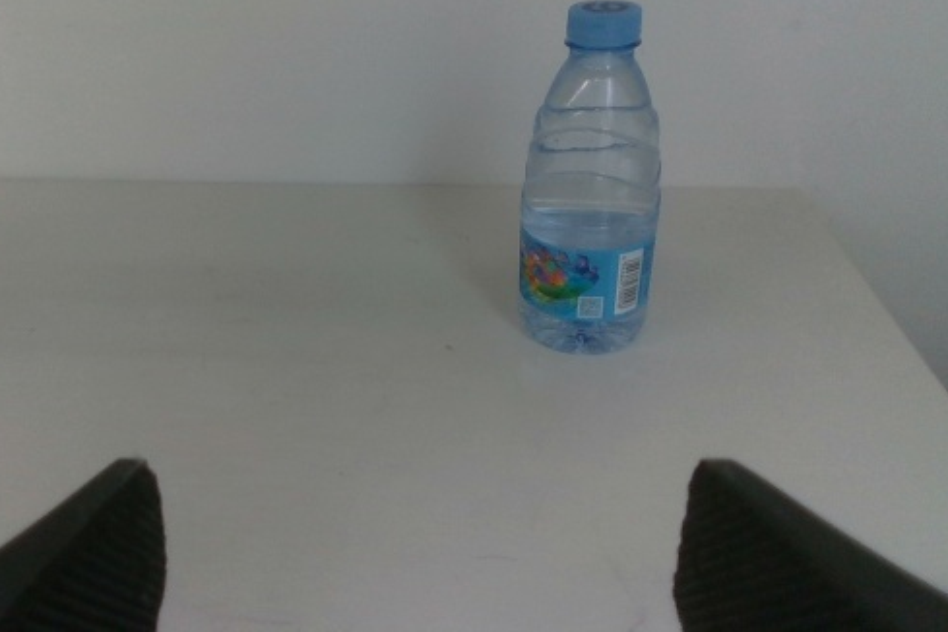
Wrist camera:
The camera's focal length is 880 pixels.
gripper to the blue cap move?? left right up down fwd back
Right by 3.5 inches, up by 1.8 inches, forward by 11.4 inches.

